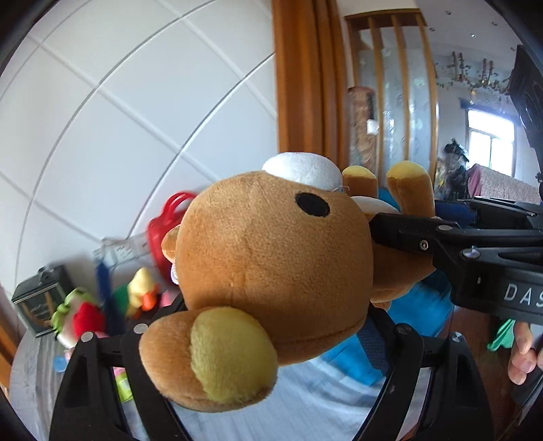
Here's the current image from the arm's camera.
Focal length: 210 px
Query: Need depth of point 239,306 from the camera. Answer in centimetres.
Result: 6.8 centimeters
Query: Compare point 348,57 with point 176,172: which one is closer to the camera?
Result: point 176,172
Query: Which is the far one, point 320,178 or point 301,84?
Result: point 301,84
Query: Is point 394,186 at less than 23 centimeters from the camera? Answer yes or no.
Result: yes
